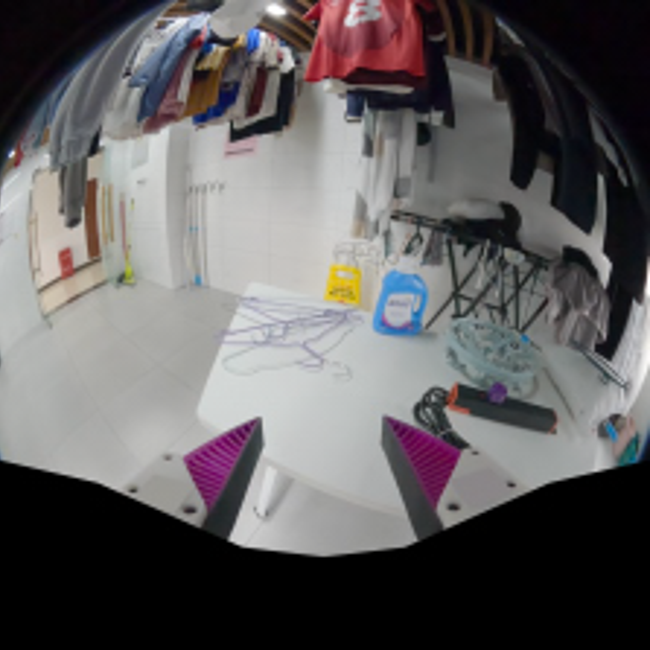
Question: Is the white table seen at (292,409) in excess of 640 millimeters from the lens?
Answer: no

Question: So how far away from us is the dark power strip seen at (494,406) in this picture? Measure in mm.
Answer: 433 millimeters

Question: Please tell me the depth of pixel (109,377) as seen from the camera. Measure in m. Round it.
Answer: 1.34 meters

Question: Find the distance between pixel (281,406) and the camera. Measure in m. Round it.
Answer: 0.46 meters

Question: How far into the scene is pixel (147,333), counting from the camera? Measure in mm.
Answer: 1858 millimeters

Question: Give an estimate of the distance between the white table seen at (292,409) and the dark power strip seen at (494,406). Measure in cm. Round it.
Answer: 42 centimeters

